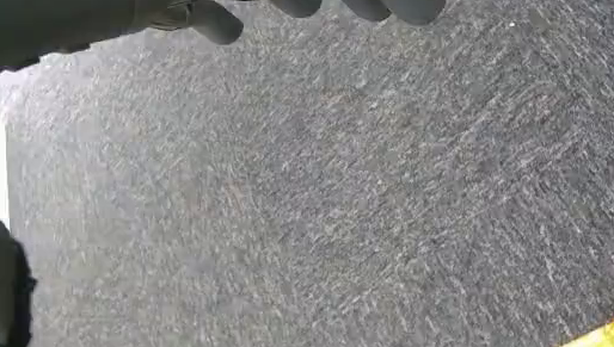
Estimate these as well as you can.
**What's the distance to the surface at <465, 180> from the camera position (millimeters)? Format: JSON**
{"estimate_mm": 532}

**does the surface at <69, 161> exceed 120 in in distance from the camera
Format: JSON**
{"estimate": false}

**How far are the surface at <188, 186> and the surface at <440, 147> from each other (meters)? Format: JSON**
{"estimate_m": 0.50}

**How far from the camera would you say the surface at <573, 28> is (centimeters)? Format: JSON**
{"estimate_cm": 47}

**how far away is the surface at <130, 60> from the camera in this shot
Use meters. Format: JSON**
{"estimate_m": 1.11}

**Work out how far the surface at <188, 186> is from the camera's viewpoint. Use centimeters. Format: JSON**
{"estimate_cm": 91}

